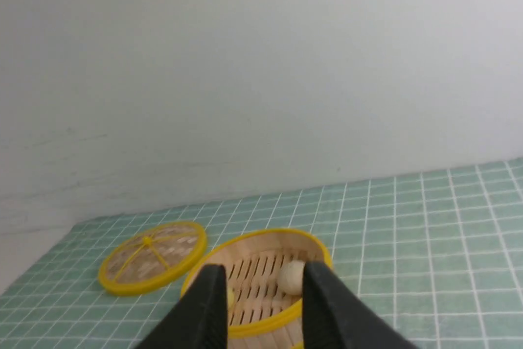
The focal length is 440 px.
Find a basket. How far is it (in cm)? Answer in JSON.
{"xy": [260, 327], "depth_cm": 54.1}
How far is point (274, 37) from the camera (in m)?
0.801
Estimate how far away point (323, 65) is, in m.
0.808
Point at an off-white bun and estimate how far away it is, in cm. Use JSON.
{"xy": [291, 277], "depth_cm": 61.7}
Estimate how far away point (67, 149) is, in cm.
109.6
